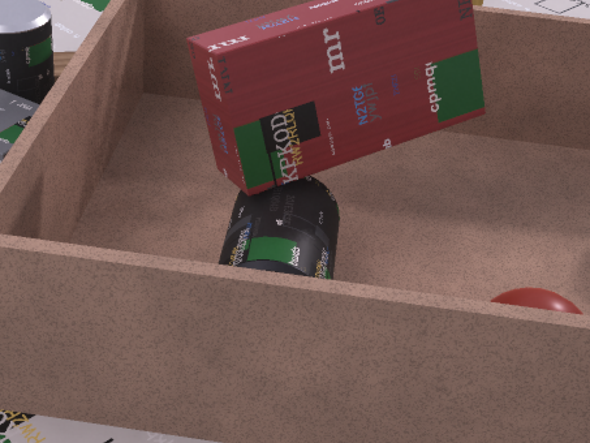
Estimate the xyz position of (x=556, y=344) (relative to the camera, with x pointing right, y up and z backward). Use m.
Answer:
(0.131, -0.061, -0.494)

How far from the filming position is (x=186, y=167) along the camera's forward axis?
0.786 m

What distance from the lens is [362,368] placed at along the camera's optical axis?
517 mm

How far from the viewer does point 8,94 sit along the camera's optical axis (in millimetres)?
707

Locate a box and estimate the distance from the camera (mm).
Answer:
(339, 77), 625 mm

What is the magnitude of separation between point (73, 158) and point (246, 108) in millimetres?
144

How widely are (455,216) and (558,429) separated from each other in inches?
10.36

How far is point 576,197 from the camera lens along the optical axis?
2.635ft

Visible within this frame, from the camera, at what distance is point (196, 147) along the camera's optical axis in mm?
812

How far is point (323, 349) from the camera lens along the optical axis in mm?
512

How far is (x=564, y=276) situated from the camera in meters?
0.714

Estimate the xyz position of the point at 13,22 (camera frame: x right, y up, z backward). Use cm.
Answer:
(-20.6, 14.5, -70.4)

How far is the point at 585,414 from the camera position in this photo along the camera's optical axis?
51.9 centimetres
